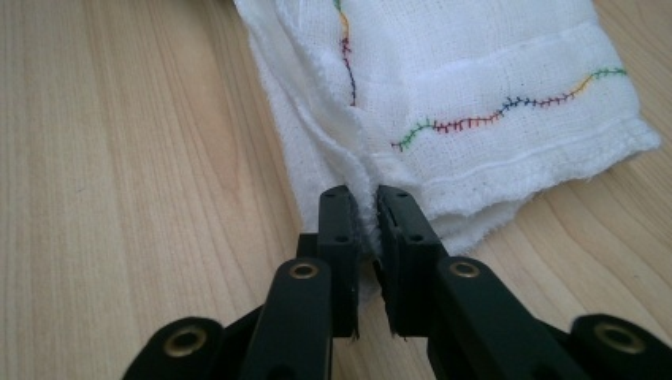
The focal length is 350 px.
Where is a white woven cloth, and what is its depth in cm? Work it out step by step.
Location: (458, 100)
Edges: (278, 127), (647, 127)
Apparent size = 647 - 278 = 369 px
True size ≈ 12.5 cm
Distance = focal length * true size / apparent size = 350 * 12.5 / 369 = 11.9 cm
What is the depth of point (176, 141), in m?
0.132
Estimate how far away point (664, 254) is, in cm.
12.3
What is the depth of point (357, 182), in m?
0.100
